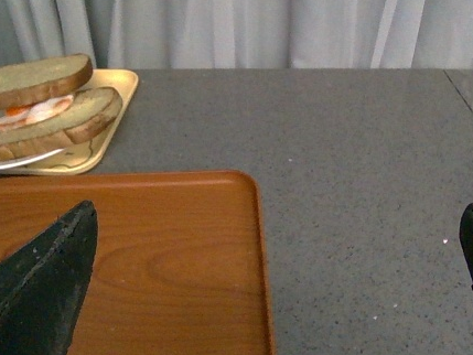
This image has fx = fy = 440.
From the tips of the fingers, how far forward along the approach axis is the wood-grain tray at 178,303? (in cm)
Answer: 15.1
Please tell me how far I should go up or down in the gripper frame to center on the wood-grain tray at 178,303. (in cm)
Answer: 23.4 down
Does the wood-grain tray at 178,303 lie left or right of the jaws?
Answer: left
